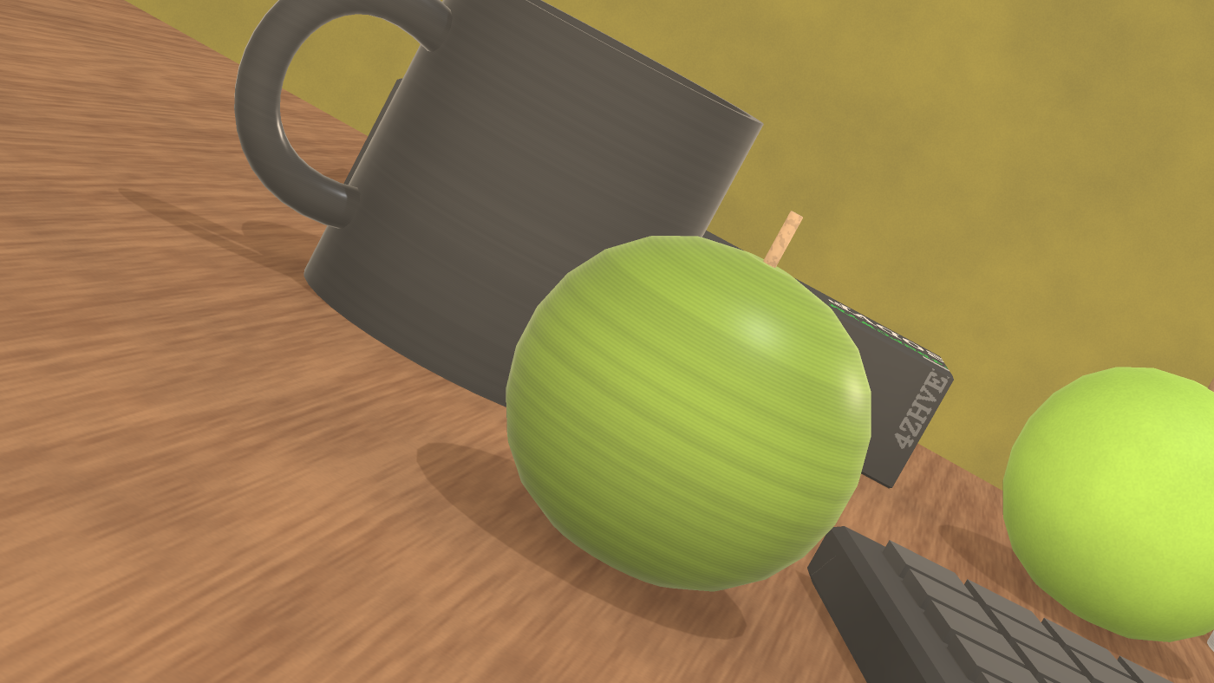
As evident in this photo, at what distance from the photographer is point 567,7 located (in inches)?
40.69

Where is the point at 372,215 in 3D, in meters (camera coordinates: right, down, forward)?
(-0.051, -0.027, 0.467)

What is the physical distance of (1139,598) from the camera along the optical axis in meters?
0.56

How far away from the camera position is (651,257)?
0.37 meters

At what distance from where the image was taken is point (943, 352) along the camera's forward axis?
101.5cm

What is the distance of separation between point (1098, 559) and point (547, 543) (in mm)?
226

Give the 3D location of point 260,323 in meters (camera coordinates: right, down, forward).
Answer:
(-0.068, -0.003, 0.421)

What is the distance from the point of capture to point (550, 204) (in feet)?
1.49

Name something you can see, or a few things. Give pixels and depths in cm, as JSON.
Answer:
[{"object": "mug", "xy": [488, 171], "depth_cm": 45.3}]

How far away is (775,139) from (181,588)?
0.78 metres

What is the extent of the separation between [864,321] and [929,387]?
0.03m

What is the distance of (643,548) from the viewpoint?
362mm

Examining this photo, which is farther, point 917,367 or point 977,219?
point 977,219

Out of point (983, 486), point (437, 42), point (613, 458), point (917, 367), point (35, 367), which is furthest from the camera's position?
point (983, 486)

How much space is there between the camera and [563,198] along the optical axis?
0.45m

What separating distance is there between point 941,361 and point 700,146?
0.671 ft

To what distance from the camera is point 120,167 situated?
49.6cm

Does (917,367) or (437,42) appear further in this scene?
(917,367)
